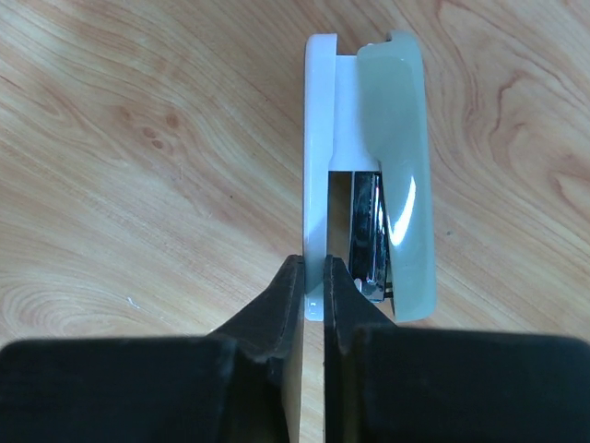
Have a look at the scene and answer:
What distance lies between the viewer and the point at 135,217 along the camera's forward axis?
0.171 meters

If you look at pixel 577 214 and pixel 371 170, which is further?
pixel 577 214

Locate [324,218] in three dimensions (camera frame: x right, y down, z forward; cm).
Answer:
(1.0, -0.1, 13.9)

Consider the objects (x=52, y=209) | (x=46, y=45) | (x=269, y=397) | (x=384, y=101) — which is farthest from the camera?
(x=52, y=209)

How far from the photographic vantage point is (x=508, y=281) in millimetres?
174

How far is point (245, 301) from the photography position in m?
0.182

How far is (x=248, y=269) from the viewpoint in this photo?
0.177 meters

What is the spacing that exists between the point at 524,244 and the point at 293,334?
135 mm

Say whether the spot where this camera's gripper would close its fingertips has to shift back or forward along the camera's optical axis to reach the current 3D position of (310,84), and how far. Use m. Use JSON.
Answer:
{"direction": "back", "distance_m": 0.019}

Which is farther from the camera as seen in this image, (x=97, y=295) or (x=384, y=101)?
(x=97, y=295)

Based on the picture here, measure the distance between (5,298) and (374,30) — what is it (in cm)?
19.8

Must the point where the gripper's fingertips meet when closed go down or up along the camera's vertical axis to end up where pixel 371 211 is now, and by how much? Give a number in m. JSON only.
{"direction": "up", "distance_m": 0.021}

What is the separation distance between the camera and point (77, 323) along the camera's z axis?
18.9cm

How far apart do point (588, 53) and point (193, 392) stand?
7.12 inches

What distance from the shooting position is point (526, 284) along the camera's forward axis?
175 millimetres

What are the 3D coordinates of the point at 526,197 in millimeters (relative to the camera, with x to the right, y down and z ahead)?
(98, -10, 162)

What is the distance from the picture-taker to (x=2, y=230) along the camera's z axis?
175 millimetres

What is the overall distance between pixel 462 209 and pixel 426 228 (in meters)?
0.038

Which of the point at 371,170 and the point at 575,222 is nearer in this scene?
the point at 371,170

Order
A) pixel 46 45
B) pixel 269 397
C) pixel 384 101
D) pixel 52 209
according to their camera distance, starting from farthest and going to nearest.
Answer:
1. pixel 52 209
2. pixel 46 45
3. pixel 384 101
4. pixel 269 397

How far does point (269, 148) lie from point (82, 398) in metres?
0.135

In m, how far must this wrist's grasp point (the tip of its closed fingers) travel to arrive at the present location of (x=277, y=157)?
0.045

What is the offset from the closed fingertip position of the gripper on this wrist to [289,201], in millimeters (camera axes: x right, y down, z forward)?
(-3, -26, 17)

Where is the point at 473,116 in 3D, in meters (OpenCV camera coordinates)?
(0.071, -0.041, 0.152)

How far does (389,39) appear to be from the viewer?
13.3cm

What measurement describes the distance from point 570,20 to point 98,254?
211 mm

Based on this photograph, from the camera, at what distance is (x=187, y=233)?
173mm
